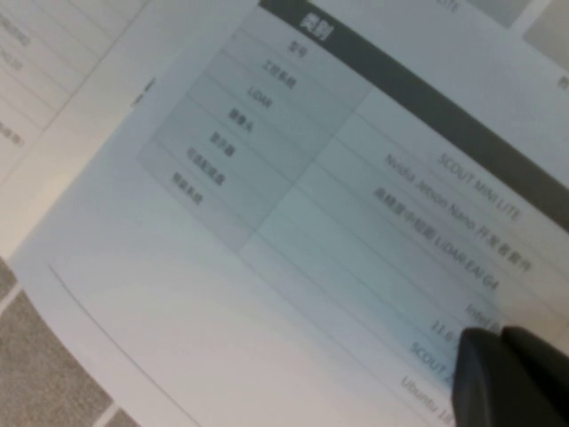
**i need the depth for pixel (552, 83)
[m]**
Approximately 0.123 m.

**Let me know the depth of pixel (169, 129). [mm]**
Pixel (169, 129) sits about 148 mm away.

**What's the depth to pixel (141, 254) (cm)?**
Somewhere near 14.6 cm.

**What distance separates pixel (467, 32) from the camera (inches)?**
Roughly 5.1 in from the viewpoint.

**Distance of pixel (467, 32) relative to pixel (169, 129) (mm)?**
The distance is about 79 mm.

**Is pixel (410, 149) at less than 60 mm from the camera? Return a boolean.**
False

